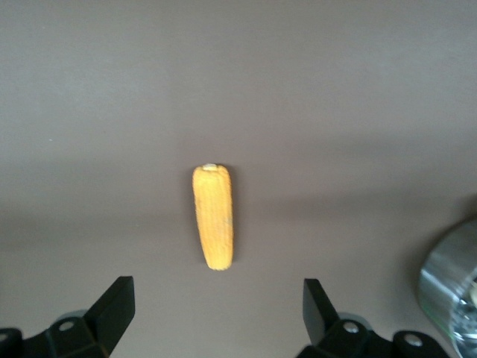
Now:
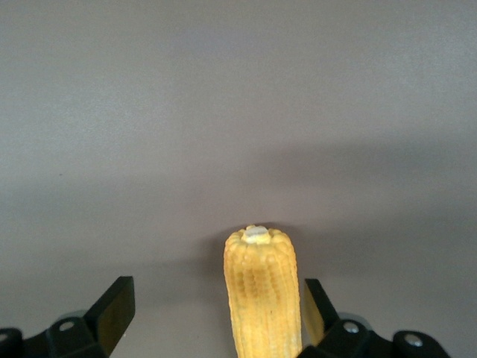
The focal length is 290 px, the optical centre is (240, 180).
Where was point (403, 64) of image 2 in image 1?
[289, 82]
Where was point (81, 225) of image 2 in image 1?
[115, 161]
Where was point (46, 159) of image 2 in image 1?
[97, 123]
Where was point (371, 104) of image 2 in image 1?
[273, 102]
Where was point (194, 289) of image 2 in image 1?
[177, 198]
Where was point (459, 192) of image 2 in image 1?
[317, 151]
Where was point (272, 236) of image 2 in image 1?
[217, 167]
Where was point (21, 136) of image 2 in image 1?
[83, 109]
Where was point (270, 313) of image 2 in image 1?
[214, 204]
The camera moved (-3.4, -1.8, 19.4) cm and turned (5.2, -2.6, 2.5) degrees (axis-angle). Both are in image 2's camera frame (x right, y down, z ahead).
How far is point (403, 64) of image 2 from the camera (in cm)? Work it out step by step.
Match in image 1: (289, 82)
Lens distortion: small
Without the rotation = (289, 82) rotated by (-5.2, 2.6, -2.5) degrees = (297, 108)
Shift in x = 297 − 403 = -106 px
Pixels from centre = 297 − 240 = 57 px
Depth = (focal length × move right − pixels from centre × move ahead) / shift = (290 × (-3.4) − 57 × 19.4) / (-106) = (-986 − 1105.8) / (-106) = -2091.8 / (-106) = 19.7 cm
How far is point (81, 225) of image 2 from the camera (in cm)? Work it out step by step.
Match in image 1: (115, 161)
Lens distortion: small
Without the rotation = (115, 161) rotated by (-5.2, 2.6, -2.5) degrees = (130, 193)
Shift in x = 130 − 81 = 49 px
Pixels from centre = 130 − 240 = -110 px
Depth = (focal length × move right − pixels from centre × move ahead) / shift = (290 × (-3.4) − (-110) × 19.4) / 49 = (-986 − (-2134)) / 49 = 1148 / 49 = 23.4 cm
